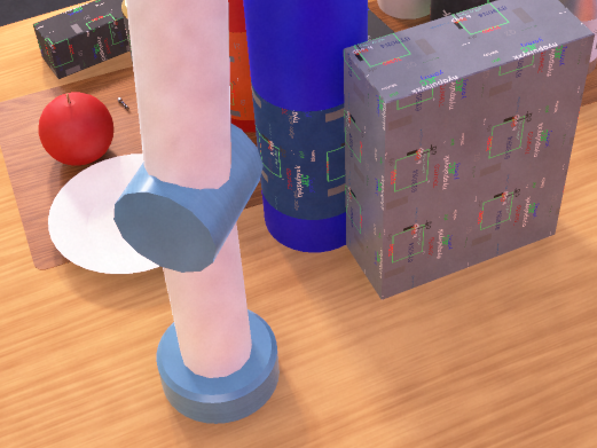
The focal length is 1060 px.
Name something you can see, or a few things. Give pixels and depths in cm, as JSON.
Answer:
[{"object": "box", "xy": [461, 136], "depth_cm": 75.3}]

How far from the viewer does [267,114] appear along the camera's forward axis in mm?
792

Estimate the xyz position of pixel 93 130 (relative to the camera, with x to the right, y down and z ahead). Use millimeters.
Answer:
(-180, -82, 933)

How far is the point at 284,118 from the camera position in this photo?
78.3cm

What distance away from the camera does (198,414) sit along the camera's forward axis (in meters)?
0.767

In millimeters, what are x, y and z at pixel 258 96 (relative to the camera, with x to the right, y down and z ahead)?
(-30, -94, 791)

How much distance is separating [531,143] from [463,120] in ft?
0.252

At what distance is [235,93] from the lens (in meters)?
0.958

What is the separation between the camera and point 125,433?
77.5cm

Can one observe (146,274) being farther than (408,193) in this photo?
Yes

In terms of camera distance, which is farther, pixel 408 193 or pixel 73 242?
pixel 73 242

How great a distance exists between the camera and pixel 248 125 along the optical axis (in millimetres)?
985

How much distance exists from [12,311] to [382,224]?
1.019ft

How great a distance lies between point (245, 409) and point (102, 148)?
0.302 metres

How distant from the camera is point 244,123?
98.3cm

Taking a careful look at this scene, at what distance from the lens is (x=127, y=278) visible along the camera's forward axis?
2.875ft

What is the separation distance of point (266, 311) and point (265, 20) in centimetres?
24.1
